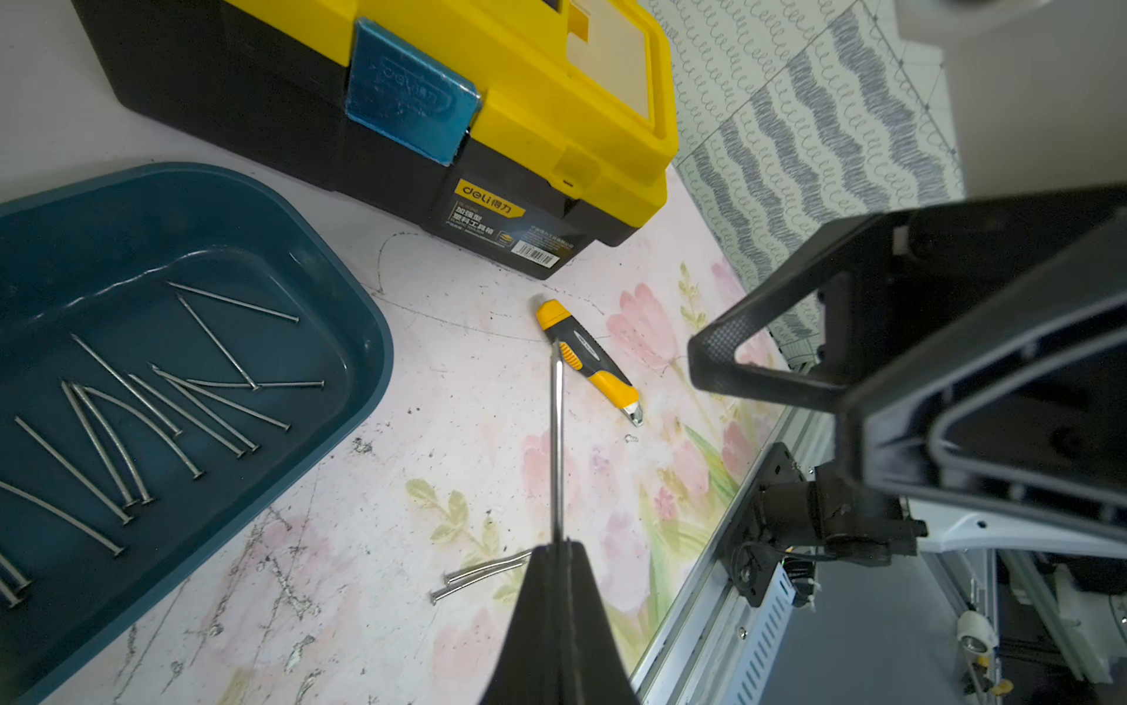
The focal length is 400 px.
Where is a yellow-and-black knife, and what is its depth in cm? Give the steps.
Position in the image: (584, 356)
Edge pixels: (539, 308), (642, 414)
Span in pixels = √((642 - 539)² + (414 - 308)²) = 148 px
Physical span ≈ 15.4 cm
Depth = focal length · physical span / span in pixels = 400 · 15.4 / 148 = 41.6 cm
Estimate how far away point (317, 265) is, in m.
0.25
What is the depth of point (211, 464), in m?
0.23
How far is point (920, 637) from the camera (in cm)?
58.3
